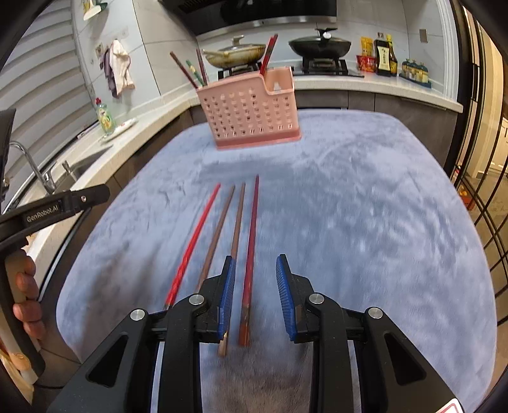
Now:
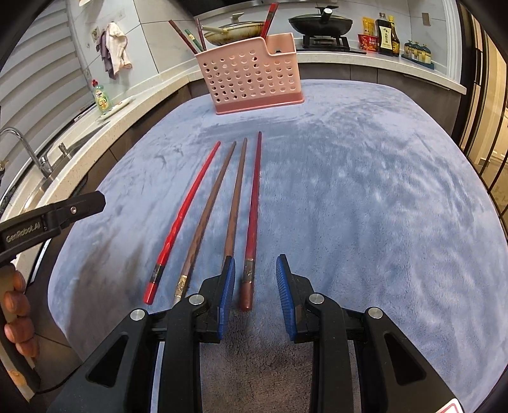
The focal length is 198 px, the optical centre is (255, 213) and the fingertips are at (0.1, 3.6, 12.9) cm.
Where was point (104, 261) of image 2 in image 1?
[115, 293]
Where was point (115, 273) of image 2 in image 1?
[126, 306]
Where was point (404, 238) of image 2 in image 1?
[382, 287]
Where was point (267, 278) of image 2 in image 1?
[260, 321]
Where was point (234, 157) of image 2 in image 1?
[233, 203]
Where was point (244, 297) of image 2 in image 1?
[242, 336]
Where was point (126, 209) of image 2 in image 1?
[133, 245]
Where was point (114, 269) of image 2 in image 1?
[125, 302]
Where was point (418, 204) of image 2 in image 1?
[400, 252]
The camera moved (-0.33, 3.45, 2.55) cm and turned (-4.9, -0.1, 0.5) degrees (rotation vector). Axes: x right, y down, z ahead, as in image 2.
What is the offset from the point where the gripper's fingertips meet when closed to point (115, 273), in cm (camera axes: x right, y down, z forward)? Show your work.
In image 1: (126, 306)
Lens distortion: too large to triangulate
Depth ≈ 17.3 cm
Right of the camera ≈ -15.7 cm
Down from the camera ≈ 6.7 cm
From the fingertips = (right, down, depth) - fingertips = (-15.7, 6.7, 17.3) - (0.1, 3.6, 12.9) = (-15.8, 3.1, 4.4) cm
Would the fingertips close on that exact spot? no
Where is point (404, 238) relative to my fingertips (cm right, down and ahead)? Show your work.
In image 1: (382, 287)
Lens distortion: too large to triangulate
Depth ≈ 12.7 cm
Right of the camera ≈ 12.3 cm
Down from the camera ≈ 2.1 cm
From the fingertips = (right, down, depth) - fingertips = (12.3, 2.1, 12.7) - (0.1, 3.6, 12.9) = (12.2, -1.5, -0.2) cm
Would the fingertips close on that exact spot? no
